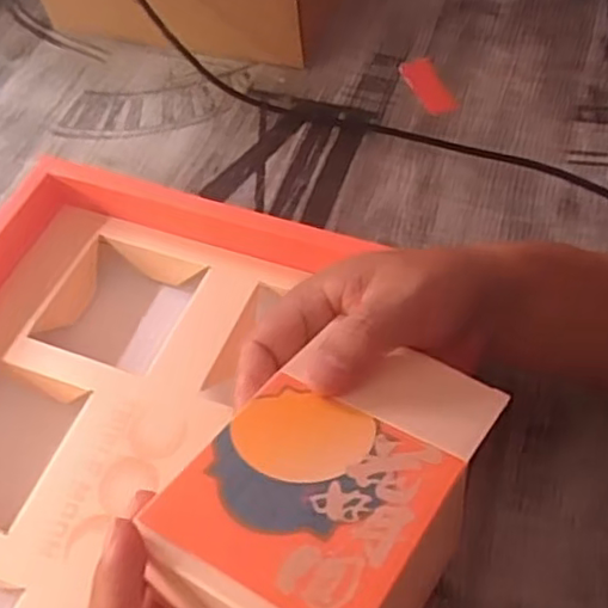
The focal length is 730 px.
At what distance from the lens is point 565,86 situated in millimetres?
593

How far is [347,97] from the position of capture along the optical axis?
603mm

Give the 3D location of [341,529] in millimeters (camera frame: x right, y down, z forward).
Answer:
(12, 74, 247)

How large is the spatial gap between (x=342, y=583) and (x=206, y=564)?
0.145 ft

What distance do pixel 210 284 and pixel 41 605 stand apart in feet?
0.66

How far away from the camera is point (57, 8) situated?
0.66m

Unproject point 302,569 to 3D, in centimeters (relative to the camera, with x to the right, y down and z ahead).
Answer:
(0.0, 8.3, 23.6)

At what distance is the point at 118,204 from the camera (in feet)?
1.64

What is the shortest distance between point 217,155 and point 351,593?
41.7 centimetres

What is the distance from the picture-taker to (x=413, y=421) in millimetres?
287

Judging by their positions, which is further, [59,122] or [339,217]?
[59,122]

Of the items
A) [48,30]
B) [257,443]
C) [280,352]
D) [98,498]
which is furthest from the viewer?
[48,30]

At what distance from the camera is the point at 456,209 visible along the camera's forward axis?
0.53 meters

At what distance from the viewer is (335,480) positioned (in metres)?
0.26

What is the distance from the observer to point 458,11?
656 millimetres

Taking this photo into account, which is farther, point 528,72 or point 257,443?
point 528,72

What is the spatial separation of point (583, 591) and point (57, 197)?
39.9 centimetres

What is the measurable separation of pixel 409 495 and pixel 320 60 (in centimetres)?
46.6

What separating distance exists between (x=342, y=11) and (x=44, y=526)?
0.49m

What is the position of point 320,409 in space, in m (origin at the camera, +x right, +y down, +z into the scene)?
(0.007, 0.041, 0.292)

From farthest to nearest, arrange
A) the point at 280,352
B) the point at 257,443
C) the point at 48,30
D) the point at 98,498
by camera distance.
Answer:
the point at 48,30 → the point at 98,498 → the point at 280,352 → the point at 257,443

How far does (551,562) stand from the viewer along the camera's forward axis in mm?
400
